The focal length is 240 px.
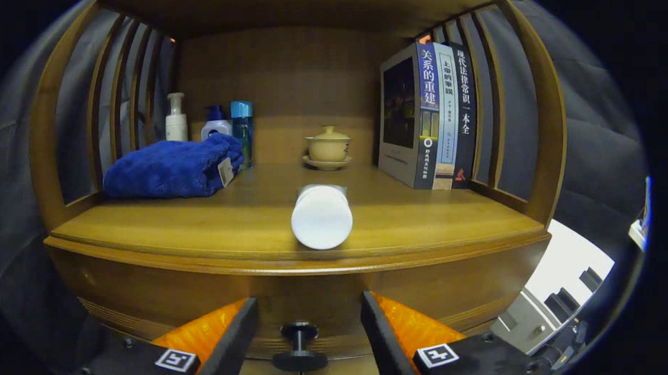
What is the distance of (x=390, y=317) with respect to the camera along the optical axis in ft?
0.34

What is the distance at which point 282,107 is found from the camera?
46.2 cm

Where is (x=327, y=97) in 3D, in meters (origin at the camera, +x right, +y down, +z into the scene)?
(-0.009, -0.221, 0.470)

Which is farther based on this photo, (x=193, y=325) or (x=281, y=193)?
(x=281, y=193)

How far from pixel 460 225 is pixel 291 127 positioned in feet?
1.30

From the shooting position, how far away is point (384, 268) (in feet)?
0.46

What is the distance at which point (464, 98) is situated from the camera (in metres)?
0.29

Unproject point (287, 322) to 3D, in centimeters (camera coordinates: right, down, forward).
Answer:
(-3.1, 11.0, 13.9)

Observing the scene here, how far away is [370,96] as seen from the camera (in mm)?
482

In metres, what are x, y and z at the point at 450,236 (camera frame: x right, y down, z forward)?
(0.097, 0.043, 0.174)

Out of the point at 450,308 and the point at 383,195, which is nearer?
the point at 450,308

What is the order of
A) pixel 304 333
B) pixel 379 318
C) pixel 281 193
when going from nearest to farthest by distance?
pixel 379 318 < pixel 304 333 < pixel 281 193

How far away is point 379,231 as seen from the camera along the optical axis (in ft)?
0.59

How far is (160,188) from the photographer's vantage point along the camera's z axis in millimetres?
220

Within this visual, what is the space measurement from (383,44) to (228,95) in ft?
1.24

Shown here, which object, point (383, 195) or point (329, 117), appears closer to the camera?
point (383, 195)

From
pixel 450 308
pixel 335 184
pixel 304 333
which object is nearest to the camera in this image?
pixel 304 333

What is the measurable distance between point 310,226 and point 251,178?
0.24 metres

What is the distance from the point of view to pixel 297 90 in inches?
17.92

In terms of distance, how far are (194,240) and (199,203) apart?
9.3 cm

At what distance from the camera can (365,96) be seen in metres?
0.48

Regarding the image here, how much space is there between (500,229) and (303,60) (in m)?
0.49

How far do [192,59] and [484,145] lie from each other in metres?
0.60
